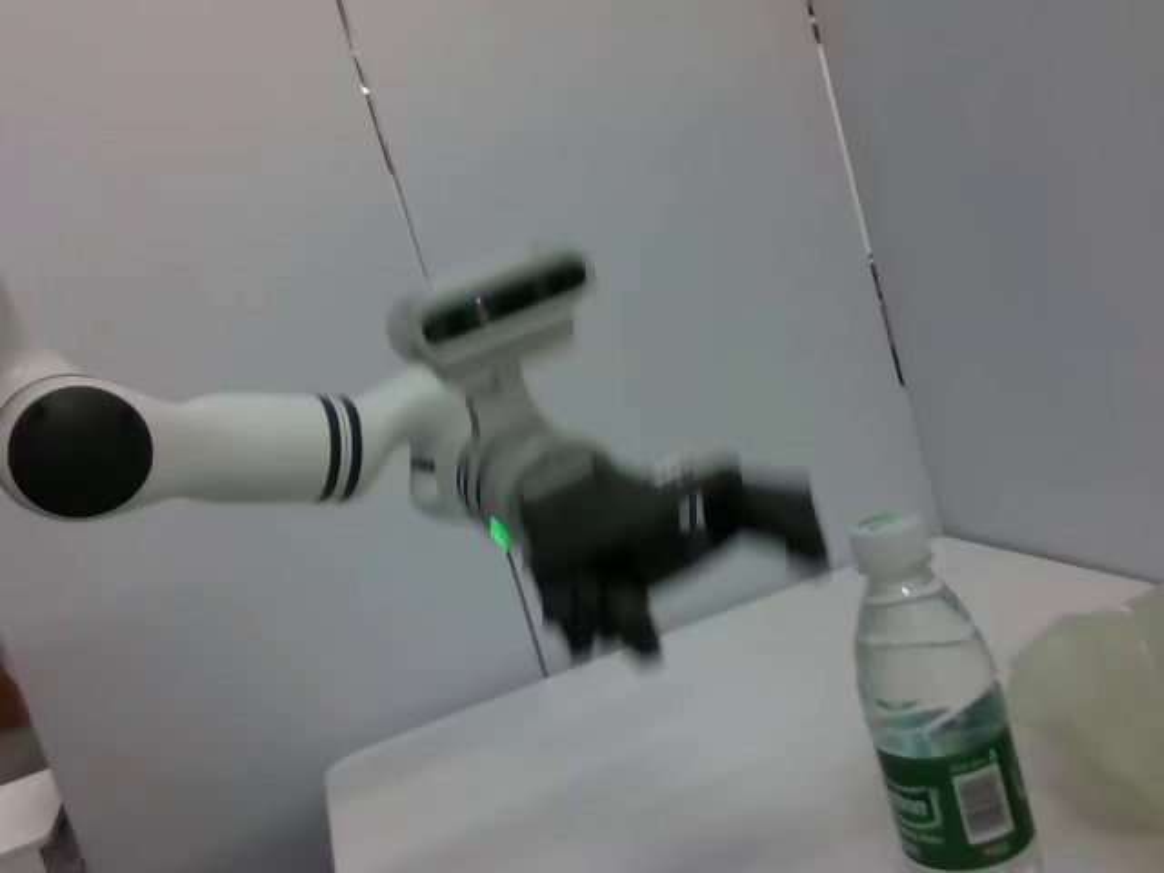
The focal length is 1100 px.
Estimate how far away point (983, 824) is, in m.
0.470
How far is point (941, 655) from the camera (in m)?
0.471
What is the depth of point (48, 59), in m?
0.840
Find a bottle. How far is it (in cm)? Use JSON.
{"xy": [928, 677], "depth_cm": 47.0}
